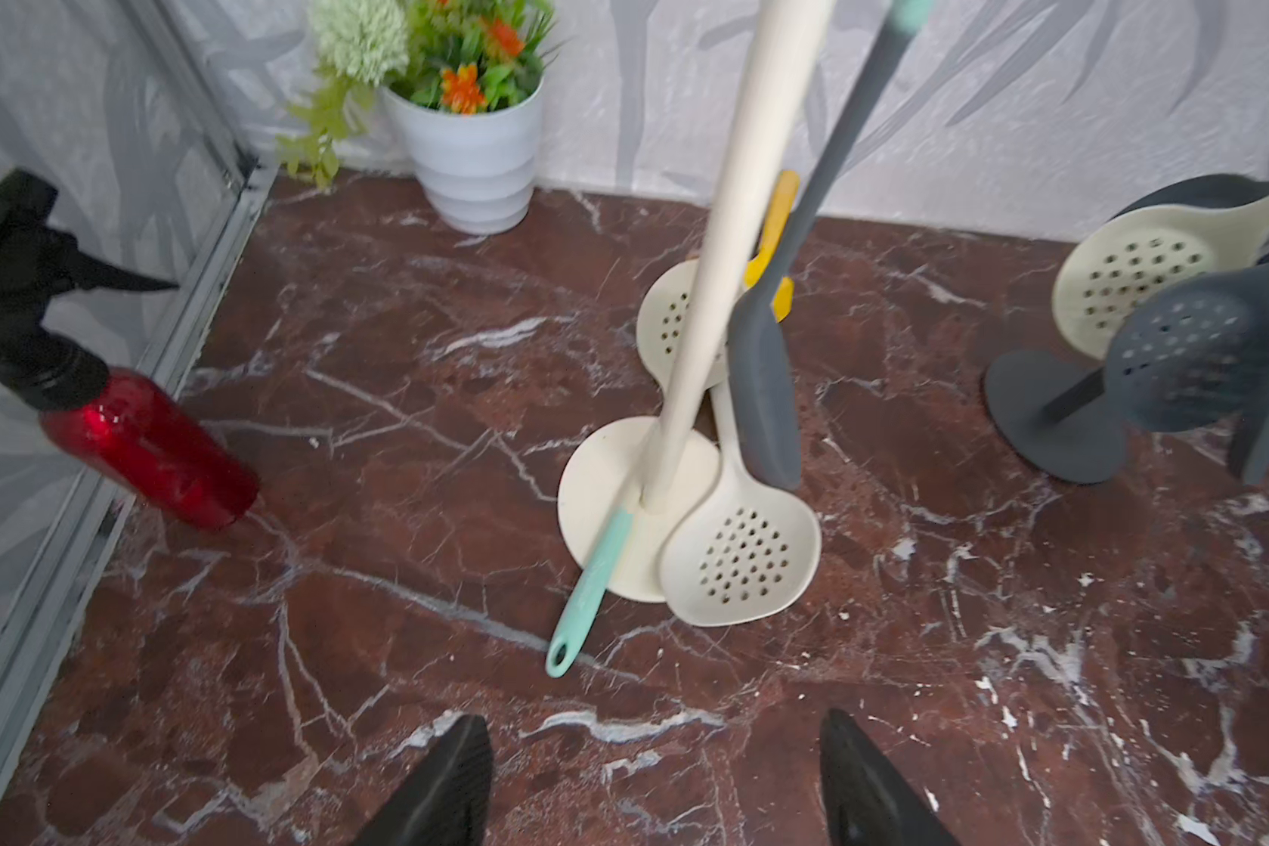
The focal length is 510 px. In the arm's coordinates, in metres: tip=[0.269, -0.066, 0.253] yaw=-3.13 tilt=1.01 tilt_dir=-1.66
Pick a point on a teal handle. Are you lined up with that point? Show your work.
Teal handle: pixel (574, 625)
Spot straight below the gripper: (591, 763)
Gap right in the image ≈ -0.017 m
Gap up in the image ≈ 0.070 m
Image right, in the arm's axes = (cos(yaw), sin(yaw)) = (cos(-3.13), sin(-3.13)) = (-1.000, -0.012)
Image up, in the arm's axes = (-sin(yaw), cos(yaw)) = (0.012, -1.000)
Move = gap right · image right + gap up · image up = -0.017 · (-1.000, -0.012) + 0.070 · (0.012, -1.000) = (0.018, -0.070) m
Goal = tip + move = (0.269, -0.066) + (0.018, -0.070) = (0.287, -0.136) m
Length of the move = √(0.018² + (-0.070)²) = 0.072 m
Lined up (within 0.02 m)? 0.072 ≥ 0.02, so no
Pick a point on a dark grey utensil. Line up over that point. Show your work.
Dark grey utensil: pixel (1264, 432)
Spot straight below the gripper: (591, 763)
Gap right in the image ≈ 0.401 m
Gap up in the image ≈ 0.166 m
Image right, in the arm's axes = (cos(yaw), sin(yaw)) = (cos(-3.13), sin(-3.13)) = (-1.000, -0.012)
Image up, in the arm's axes = (-sin(yaw), cos(yaw)) = (0.012, -1.000)
Move = gap right · image right + gap up · image up = 0.401 · (-1.000, -0.012) + 0.166 · (0.012, -1.000) = (-0.399, -0.171) m
Goal = tip + move = (0.269, -0.066) + (-0.399, -0.171) = (-0.130, -0.237) m
Length of the move = √((-0.399)² + (-0.171)²) = 0.434 m
Lined up before moving (within 0.02 m)? 0.434 ≥ 0.02, so no
